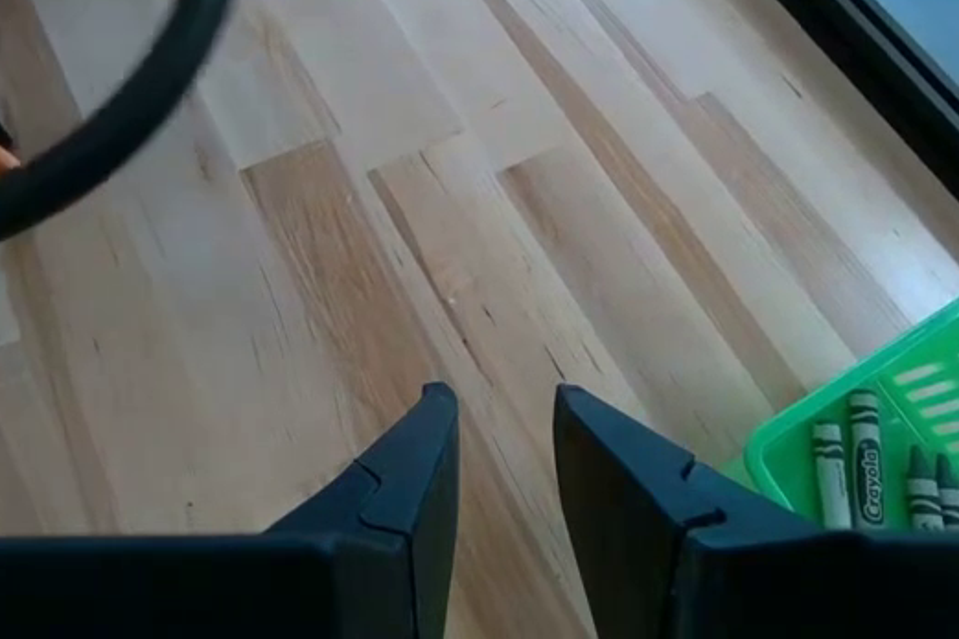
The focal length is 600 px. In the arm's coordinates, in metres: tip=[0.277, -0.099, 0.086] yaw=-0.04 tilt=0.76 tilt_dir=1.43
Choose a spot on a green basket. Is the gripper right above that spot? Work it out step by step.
Green basket: pixel (952, 374)
Where the gripper would land: (463, 477)
Gap right in the picture ≈ 0.167 m
Gap up in the picture ≈ 0.033 m
Picture right, in the arm's axes = (cos(yaw), sin(yaw)) = (cos(-0.04), sin(-0.04)) = (0.999, -0.040)
Picture up, in the arm's axes = (-sin(yaw), cos(yaw)) = (0.040, 0.999)
Move = gap right · picture right + gap up · picture up = 0.167 · (0.999, -0.040) + 0.033 · (0.040, 0.999) = (0.168, 0.026) m
Target = tip + move = (0.277, -0.099) + (0.168, 0.026) = (0.445, -0.073) m
Length of the move = √(0.168² + 0.026²) = 0.170 m
Lined up (within 0.02 m)? 0.170 ≥ 0.02, so no
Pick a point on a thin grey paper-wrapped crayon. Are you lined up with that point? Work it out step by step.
Thin grey paper-wrapped crayon: pixel (866, 512)
Where the gripper would land: (463, 477)
Gap right in the picture ≈ 0.138 m
Gap up in the picture ≈ -0.012 m
Picture right, in the arm's axes = (cos(yaw), sin(yaw)) = (cos(-0.04), sin(-0.04)) = (0.999, -0.040)
Picture up, in the arm's axes = (-sin(yaw), cos(yaw)) = (0.040, 0.999)
Move = gap right · picture right + gap up · picture up = 0.138 · (0.999, -0.040) + (-0.012) · (0.040, 0.999) = (0.137, -0.018) m
Target = tip + move = (0.277, -0.099) + (0.137, -0.018) = (0.414, -0.117) m
Length of the move = √(0.137² + (-0.018)²) = 0.138 m
Lined up (within 0.02 m)? 0.138 ≥ 0.02, so no
